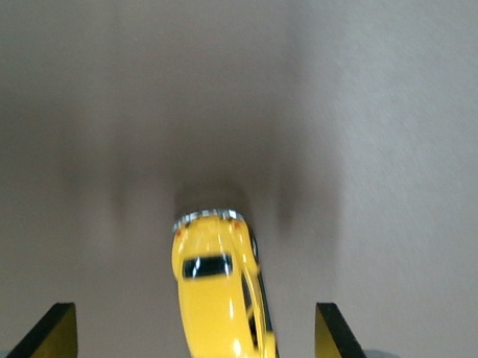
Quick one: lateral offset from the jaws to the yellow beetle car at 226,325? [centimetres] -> Right 1.3 cm.
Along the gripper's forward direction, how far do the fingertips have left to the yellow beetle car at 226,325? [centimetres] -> Roughly 3.7 cm.
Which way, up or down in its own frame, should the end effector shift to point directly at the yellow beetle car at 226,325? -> Down.
